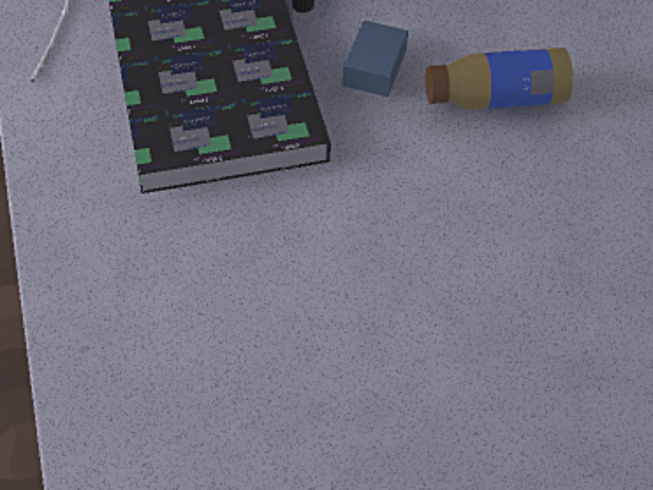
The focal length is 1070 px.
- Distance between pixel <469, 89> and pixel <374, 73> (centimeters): 7.6
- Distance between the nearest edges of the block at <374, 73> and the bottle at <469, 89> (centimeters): 2.4
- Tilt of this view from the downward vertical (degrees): 35
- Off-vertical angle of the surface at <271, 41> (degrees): 90
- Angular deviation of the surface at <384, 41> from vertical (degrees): 90
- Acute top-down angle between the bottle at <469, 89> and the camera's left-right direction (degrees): 7
